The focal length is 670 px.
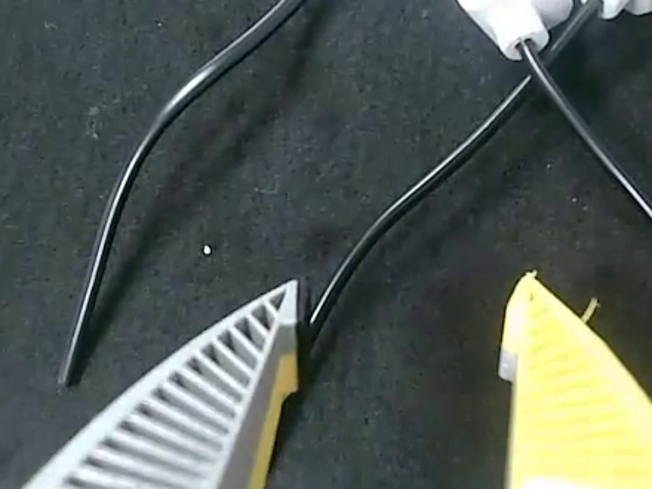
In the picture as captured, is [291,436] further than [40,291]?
No

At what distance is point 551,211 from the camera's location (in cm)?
15.1

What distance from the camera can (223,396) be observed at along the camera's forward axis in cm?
9.9

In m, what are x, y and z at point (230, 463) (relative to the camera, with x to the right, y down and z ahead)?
(-0.012, 0.028, 0.089)

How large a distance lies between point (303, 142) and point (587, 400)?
10.1 centimetres

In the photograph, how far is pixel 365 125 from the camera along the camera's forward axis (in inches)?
6.63

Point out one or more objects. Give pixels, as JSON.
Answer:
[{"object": "thin black cable", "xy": [188, 97]}]

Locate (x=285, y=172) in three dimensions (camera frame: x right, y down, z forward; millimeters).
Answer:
(-11, -19, 173)

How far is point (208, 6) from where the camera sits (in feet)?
0.628

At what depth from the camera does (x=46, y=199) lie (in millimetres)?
194

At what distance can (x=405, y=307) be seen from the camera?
15.7 cm

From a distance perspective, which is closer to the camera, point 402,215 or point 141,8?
point 402,215

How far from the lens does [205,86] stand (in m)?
0.176

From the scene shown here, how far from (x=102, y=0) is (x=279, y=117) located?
0.075m

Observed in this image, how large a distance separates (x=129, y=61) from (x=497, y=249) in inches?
4.69

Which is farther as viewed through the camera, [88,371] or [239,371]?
[88,371]

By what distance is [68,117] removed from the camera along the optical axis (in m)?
0.198

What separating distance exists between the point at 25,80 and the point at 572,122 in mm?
160
